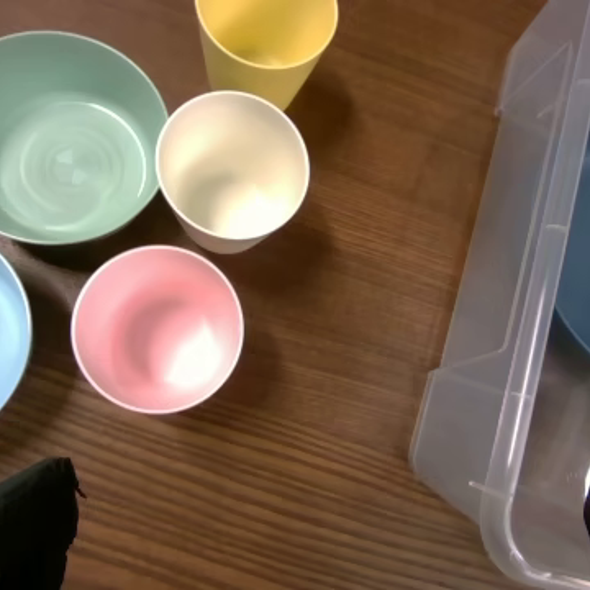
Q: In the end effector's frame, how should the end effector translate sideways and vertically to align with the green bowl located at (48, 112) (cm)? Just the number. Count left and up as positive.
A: 17.6, 3.1
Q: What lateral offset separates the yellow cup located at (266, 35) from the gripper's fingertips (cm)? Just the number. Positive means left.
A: 4.6
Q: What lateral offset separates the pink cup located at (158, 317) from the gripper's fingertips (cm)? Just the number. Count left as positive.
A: 10.5
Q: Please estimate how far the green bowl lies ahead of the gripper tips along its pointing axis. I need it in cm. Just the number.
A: 26.9
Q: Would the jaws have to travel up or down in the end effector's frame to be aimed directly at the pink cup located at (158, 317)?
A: down
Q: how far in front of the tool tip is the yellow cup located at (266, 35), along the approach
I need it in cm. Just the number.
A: 31.9
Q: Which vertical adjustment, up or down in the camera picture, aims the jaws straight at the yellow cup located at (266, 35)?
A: up
